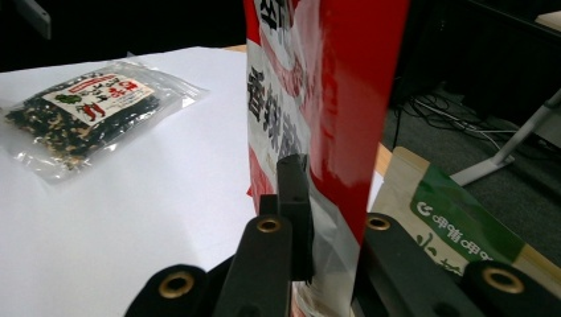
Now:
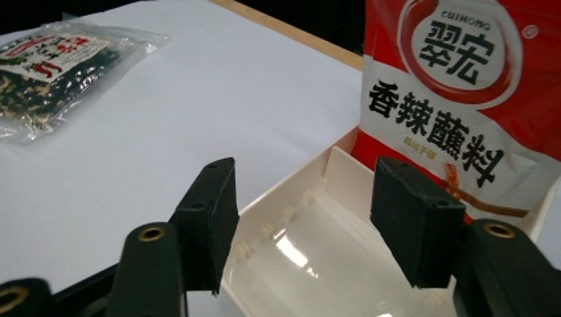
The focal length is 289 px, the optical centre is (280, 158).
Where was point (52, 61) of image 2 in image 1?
[100, 104]
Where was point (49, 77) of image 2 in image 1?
[92, 120]
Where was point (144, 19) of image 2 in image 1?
[194, 67]
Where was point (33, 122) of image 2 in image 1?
[66, 162]
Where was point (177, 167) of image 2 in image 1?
[165, 238]
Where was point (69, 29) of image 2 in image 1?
[126, 71]
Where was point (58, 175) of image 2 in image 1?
[67, 219]
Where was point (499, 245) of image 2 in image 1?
on the gripper
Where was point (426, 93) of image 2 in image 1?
hidden
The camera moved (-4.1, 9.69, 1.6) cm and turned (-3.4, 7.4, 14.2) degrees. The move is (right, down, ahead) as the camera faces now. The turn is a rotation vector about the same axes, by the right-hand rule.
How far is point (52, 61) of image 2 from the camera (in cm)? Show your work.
Match in image 1: (100, 104)
Lens distortion: small
With the camera's turn undone = (100, 104) rotated by (3.4, -7.4, -14.2) degrees = (30, 136)
Parallax in y = 136 − 61 = 75 px
Pixels from centre = 136 − 158 = -22 px
Depth = (focal length × move down − pixels from centre × move ahead) ÷ parallax = (289 × 9.69 − (-22) × 1.6) ÷ 75 = (2800.41 − (-35.2)) ÷ 75 = 2835.61 ÷ 75 = 37.8 cm
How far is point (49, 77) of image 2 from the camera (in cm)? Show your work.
Match in image 1: (92, 120)
Lens distortion: small
With the camera's turn undone = (92, 120) rotated by (3.4, -7.4, -14.2) degrees = (26, 155)
Parallax in y = 155 − 77 = 78 px
Pixels from centre = 155 − 158 = -3 px
Depth = (focal length × move down − pixels from centre × move ahead) ÷ parallax = (289 × 9.69 − (-3) × 1.6) ÷ 78 = (2800.41 − (-4.8)) ÷ 78 = 2805.21 ÷ 78 = 36.0 cm
